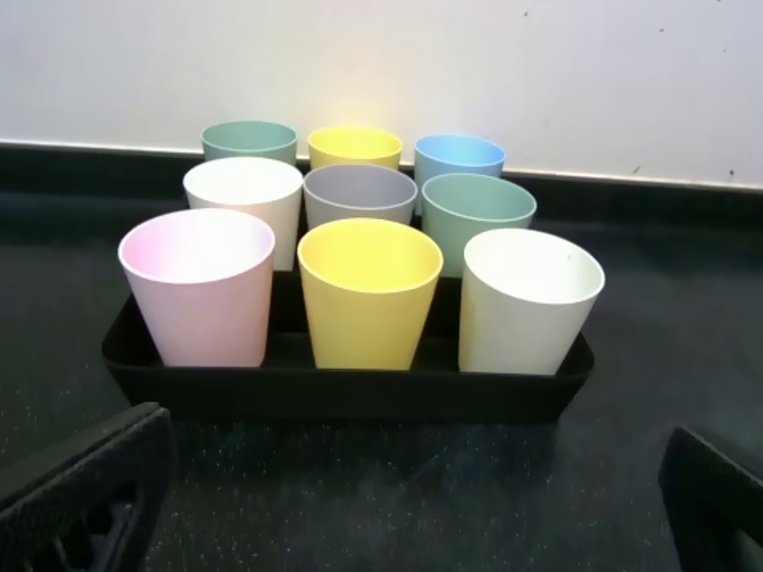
> I need the width of the white cup at x=531, y=275. Answer in inches.
2.5
> Would a ruler show the yellow cup at x=372, y=261 as wider than 4 in? Answer yes or no.
no
> Estimate depth: the white cup at x=531, y=275. Answer in inches.
12.1
